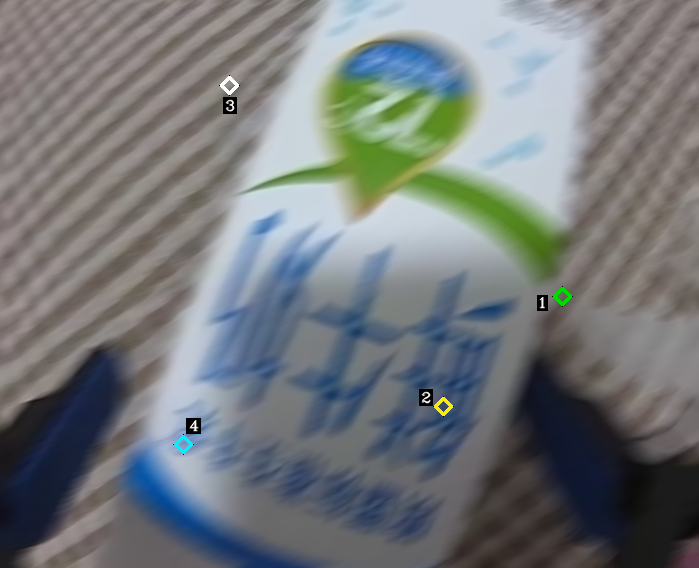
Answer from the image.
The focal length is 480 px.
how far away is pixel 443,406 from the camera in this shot Depth: 8.3 centimeters.
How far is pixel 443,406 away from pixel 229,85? 14.0 centimeters or so.
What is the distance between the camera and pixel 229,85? 16.4 centimeters.
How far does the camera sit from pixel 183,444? I'd say 8.6 centimeters.
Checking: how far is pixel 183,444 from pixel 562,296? The distance is about 12.2 centimeters.
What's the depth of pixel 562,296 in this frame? Close to 14.8 centimeters.
